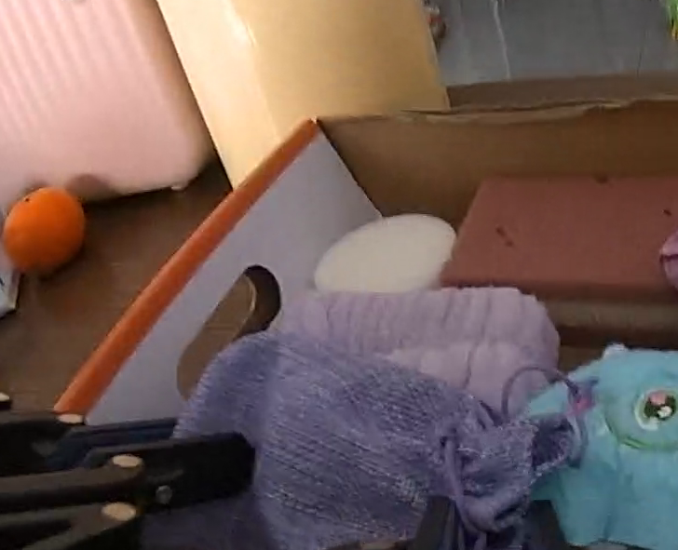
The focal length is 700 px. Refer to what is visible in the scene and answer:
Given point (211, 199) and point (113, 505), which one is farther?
point (211, 199)

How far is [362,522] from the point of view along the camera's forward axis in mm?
168

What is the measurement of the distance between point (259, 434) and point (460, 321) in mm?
73

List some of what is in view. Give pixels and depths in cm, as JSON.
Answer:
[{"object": "pouch", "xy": [357, 426], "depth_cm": 17.9}]

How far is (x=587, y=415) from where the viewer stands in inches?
6.88

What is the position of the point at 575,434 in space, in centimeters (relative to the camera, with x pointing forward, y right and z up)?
(16.0, 5.7, -3.9)

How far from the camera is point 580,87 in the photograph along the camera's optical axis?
0.422 metres

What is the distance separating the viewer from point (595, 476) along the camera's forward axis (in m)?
0.160

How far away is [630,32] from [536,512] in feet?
9.587

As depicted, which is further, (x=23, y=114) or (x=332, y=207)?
(x=23, y=114)

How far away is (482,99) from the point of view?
1.431 feet

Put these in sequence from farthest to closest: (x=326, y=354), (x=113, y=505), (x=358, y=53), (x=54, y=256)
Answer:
(x=54, y=256) > (x=358, y=53) > (x=326, y=354) > (x=113, y=505)

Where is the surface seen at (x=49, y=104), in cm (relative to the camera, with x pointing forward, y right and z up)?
(46.7, -21.5, 12.6)

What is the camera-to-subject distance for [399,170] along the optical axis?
320 millimetres

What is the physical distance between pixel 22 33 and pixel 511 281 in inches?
15.25

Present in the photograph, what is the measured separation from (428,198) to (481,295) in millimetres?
104

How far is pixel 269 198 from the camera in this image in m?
0.292

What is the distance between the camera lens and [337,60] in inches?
13.15
